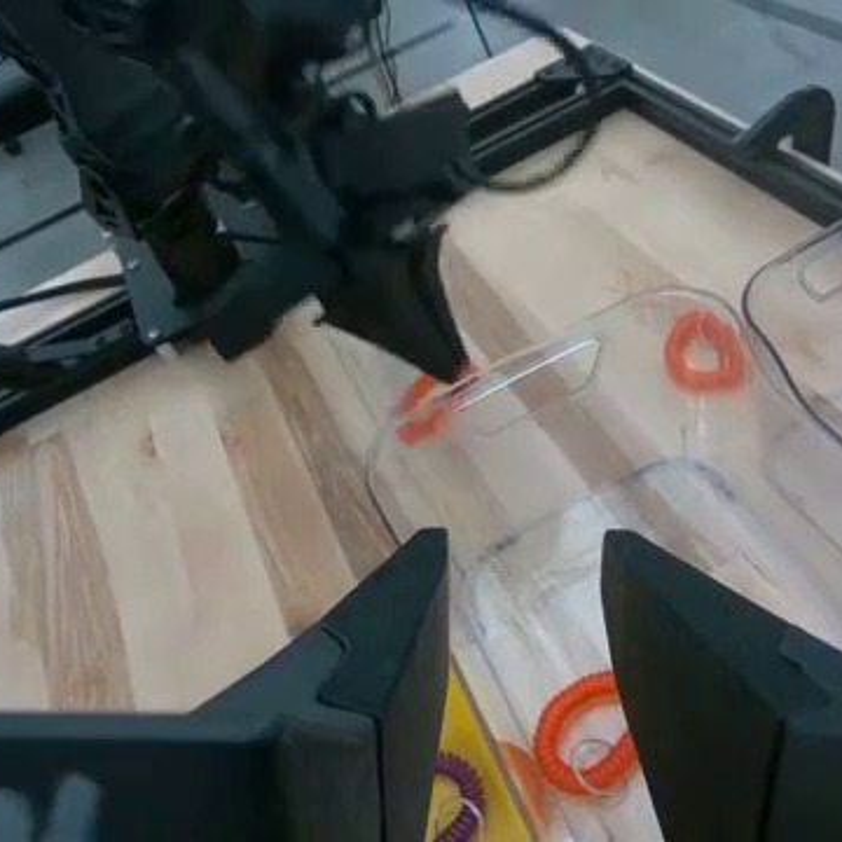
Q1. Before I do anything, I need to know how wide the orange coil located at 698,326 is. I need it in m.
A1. Maybe 0.043 m.

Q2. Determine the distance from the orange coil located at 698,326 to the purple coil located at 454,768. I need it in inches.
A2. Looks like 11.1 in.

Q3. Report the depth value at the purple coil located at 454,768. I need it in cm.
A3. Close to 32.2 cm.

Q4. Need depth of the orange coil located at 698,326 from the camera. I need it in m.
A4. About 0.452 m.

